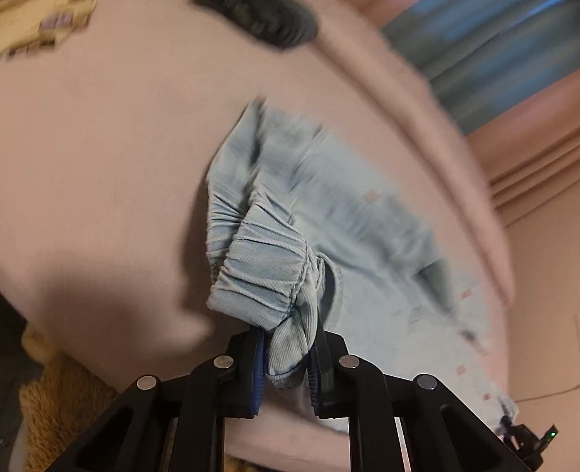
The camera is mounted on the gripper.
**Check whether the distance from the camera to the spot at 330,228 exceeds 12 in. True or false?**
false

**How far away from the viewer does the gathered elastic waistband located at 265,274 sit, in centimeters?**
~11.0 cm

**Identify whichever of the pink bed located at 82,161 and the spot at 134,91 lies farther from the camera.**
the spot at 134,91

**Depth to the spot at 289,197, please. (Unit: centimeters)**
~18.7 cm

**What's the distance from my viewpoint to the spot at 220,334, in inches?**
~5.2 in

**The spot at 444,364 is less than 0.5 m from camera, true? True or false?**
true

